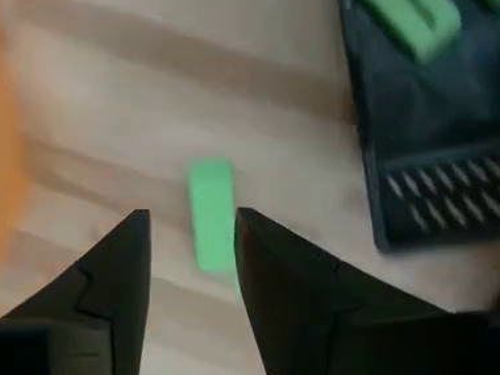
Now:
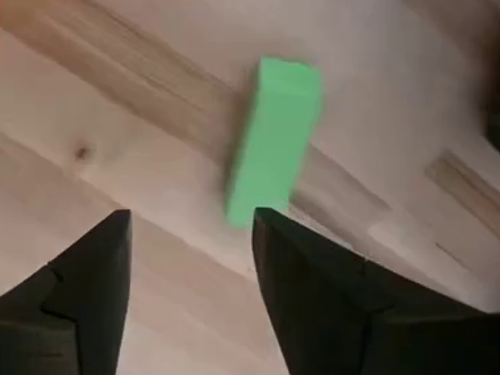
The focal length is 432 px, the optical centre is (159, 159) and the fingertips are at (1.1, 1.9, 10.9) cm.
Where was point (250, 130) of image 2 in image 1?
[193, 205]
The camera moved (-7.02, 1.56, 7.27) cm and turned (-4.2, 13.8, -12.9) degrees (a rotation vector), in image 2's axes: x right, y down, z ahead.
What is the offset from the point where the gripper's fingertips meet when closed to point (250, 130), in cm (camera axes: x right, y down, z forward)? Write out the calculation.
Match in image 1: (193, 205)
Lens distortion: small
Corrected for the turn = (193, 205) rotated by (4.2, -13.8, 12.9) degrees = (81, 168)
Disparity in x = 81 − 250 = -169 px
Pixels from centre = 81 − 159 = -78 px
Depth = (focal length × move right − pixels from centre × move ahead) / disparity = (432 × (-7.02) − (-78) × 7.27) / (-169) = (-3032.64 − (-567.06)) / (-169) = -2465.58 / (-169) = 14.6 cm
Right of the camera = (x − centre x) × depth / focal length = (250 − 159) × 14.6 / 432 = 3.1 cm
Down from the camera = (y − centre y) × depth / focal length = (130 − 159) × 14.6 / 432 = -1.0 cm
Offset = (right, down, depth) − fingertips = (3.1, -1.0, 14.6) − (1.1, 1.9, 10.9) = (2.0, -2.9, 3.7) cm
Between the fingers? no
